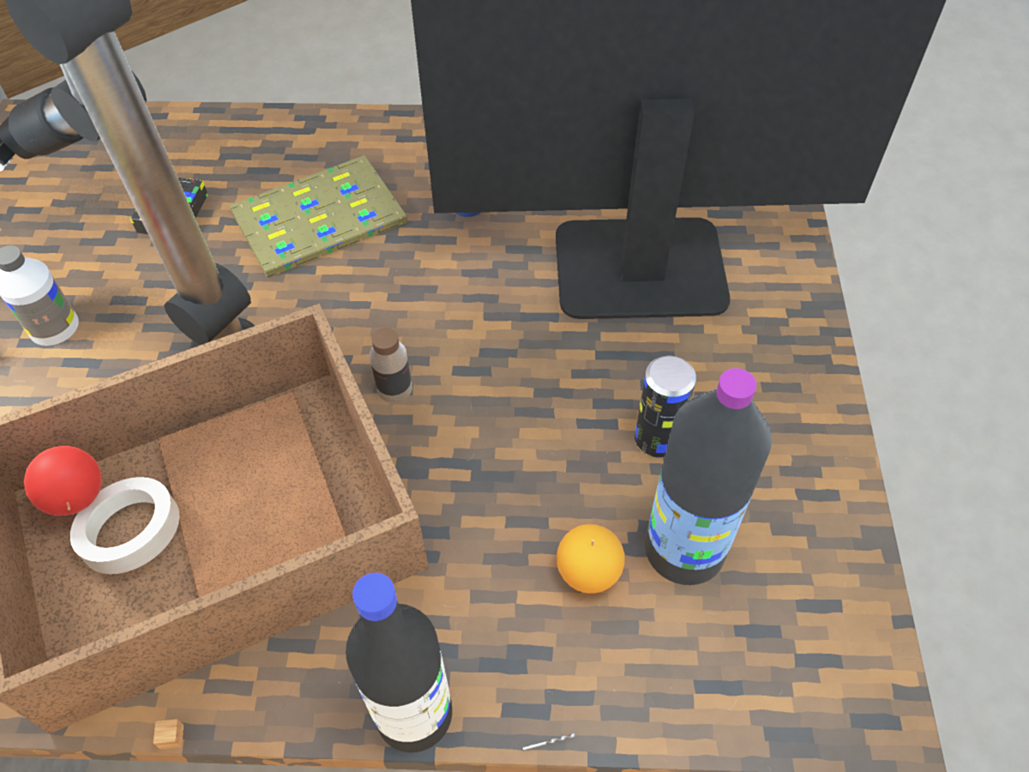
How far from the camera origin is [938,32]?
3.088 metres

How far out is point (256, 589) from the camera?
2.906 ft

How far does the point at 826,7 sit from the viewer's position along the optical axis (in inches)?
37.05

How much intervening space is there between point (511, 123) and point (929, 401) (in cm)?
160.4

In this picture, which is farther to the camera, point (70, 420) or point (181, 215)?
point (70, 420)

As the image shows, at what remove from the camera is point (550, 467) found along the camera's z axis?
108.7cm

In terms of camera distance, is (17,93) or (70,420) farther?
(17,93)

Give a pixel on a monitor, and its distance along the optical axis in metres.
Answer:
(658, 123), 1.023 metres

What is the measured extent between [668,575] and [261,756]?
444 mm

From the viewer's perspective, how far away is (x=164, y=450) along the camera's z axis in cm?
107.7

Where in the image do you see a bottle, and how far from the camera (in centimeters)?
(35, 298), 113.0 centimeters

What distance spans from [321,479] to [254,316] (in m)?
0.284

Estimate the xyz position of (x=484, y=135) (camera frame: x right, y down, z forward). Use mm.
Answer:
(-34, -282, 1063)

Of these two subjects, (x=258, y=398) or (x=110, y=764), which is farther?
(x=110, y=764)

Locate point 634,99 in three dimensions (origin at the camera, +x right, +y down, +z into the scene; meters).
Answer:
(0.131, -0.312, 1.027)

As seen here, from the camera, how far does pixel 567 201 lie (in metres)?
1.150

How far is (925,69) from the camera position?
2.978 meters

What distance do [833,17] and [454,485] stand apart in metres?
0.633

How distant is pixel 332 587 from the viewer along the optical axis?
0.950m
